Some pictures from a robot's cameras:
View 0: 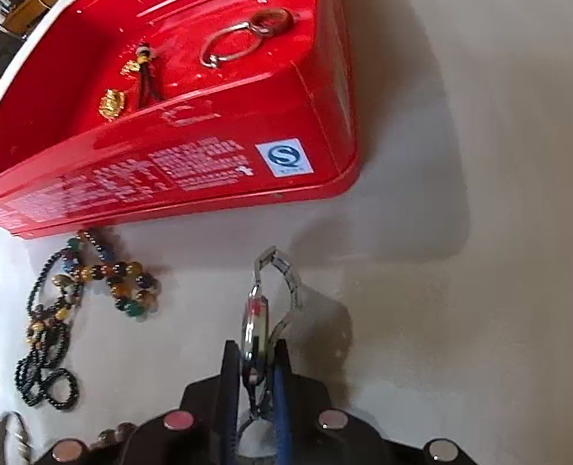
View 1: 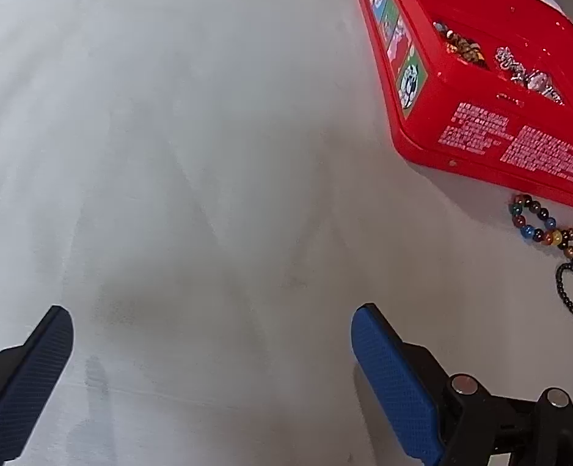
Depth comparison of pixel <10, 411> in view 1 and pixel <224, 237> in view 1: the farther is pixel <224, 237> in view 1.
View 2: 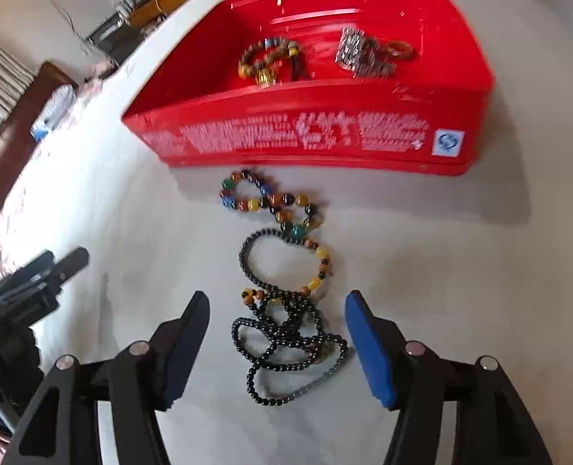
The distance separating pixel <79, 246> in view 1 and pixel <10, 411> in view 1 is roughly 90mm.
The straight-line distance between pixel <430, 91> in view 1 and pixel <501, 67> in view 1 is 208mm.
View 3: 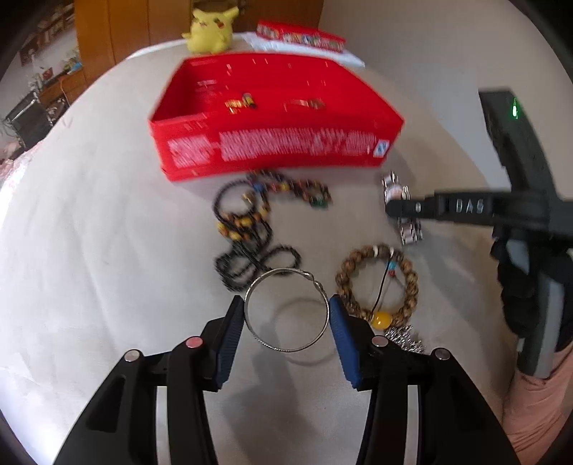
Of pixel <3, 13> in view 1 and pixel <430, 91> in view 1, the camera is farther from pixel <3, 13> in view 1.
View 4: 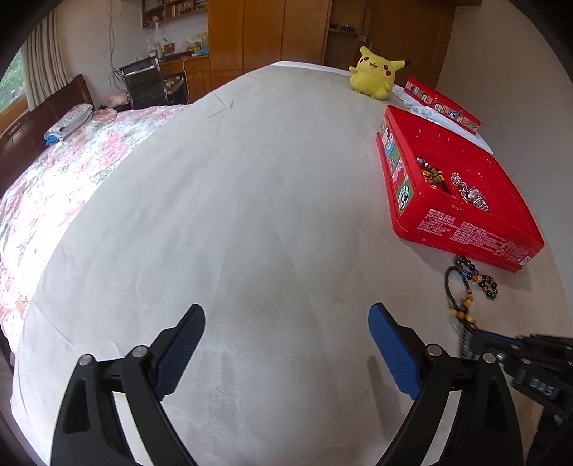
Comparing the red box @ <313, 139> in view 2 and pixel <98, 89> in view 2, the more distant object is pixel <98, 89> in view 2.
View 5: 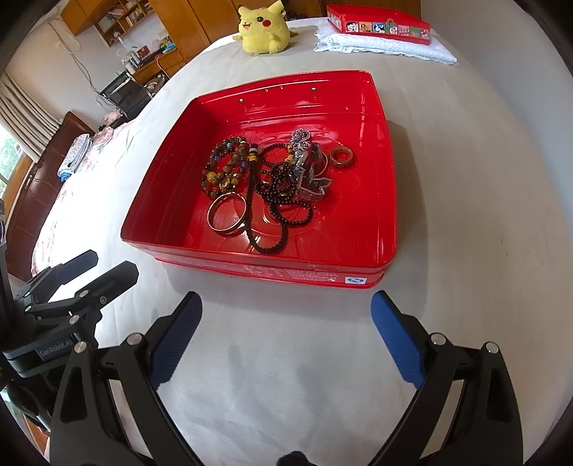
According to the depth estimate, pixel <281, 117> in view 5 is 278mm from the camera.
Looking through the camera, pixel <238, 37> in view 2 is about 278mm away.
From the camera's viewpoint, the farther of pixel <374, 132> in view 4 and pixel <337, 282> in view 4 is pixel <374, 132> in view 4.
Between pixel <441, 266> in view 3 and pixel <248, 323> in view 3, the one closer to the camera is pixel <248, 323> in view 3.
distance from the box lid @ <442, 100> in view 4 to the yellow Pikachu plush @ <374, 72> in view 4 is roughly 245mm
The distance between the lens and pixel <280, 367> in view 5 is 163mm.
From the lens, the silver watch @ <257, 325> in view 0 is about 105mm away.
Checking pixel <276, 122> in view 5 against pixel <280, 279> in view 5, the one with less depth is pixel <280, 279> in view 5.
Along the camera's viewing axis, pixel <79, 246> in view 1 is 138mm out.
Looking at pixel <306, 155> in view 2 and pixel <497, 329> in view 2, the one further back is pixel <306, 155> in view 2.
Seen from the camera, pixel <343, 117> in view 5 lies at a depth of 255mm.
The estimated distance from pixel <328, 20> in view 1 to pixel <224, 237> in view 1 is 209mm.
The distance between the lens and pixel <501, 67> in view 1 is 291mm.
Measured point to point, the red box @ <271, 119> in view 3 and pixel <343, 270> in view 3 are 133mm apart.
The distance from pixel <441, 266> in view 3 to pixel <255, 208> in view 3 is 193mm.
